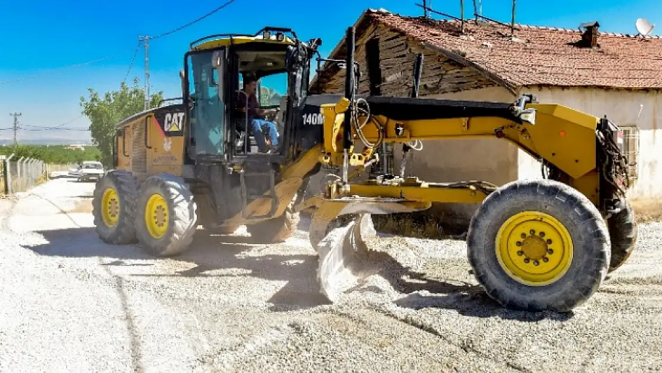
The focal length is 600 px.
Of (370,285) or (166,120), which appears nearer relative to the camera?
(370,285)

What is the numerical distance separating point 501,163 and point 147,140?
666 cm

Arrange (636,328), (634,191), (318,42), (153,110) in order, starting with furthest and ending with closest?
(634,191) > (153,110) > (318,42) > (636,328)

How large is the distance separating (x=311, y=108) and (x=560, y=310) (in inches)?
178

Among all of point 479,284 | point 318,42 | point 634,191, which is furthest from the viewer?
point 634,191

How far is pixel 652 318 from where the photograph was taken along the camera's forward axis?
4988mm

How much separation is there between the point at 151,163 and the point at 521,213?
22.2ft

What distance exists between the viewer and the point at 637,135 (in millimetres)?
13281

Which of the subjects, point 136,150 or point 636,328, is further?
point 136,150

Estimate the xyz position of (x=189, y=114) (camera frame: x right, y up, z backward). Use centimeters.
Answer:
(-213, 109, -907)

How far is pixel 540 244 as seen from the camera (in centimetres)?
531

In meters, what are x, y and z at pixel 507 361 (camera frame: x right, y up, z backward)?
(1.22, -1.21, -4.15)

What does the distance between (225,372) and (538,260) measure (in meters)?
2.89

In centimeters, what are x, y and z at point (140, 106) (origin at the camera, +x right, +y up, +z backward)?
(-1622, 680, -5112)

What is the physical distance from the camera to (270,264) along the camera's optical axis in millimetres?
8016

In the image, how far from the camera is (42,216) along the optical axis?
1466 cm

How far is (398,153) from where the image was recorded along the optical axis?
14422mm

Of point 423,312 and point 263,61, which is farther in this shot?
point 263,61

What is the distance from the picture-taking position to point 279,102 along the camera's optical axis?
8.73 metres

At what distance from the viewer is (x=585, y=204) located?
5102mm

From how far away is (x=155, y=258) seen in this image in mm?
8672

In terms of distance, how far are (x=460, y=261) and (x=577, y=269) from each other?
9.58 ft

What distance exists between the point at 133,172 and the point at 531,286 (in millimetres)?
7747
